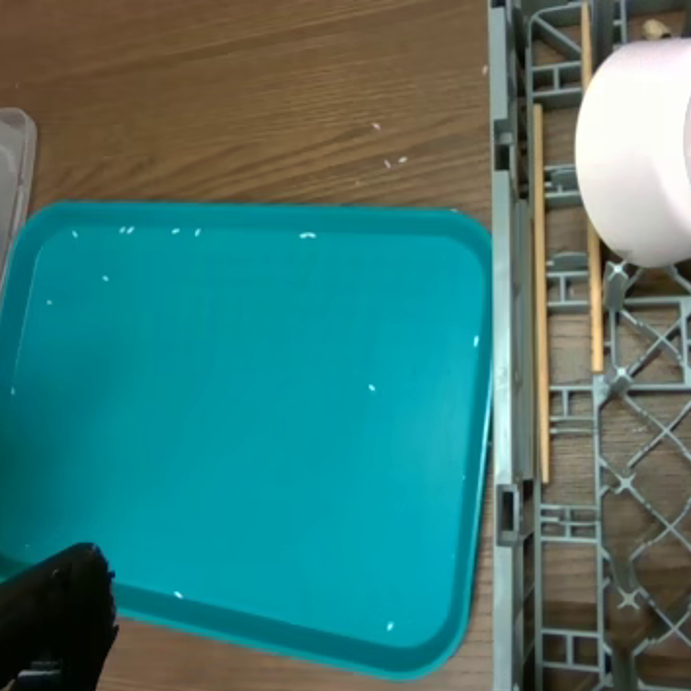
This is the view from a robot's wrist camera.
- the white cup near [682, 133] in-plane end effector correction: Right by 12.0 cm, up by 4.2 cm.
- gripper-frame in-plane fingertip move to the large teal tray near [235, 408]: Left by 12.9 cm, down by 16.0 cm.
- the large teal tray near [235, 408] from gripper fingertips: 38.7 cm.
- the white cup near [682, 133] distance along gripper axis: 22.5 cm.
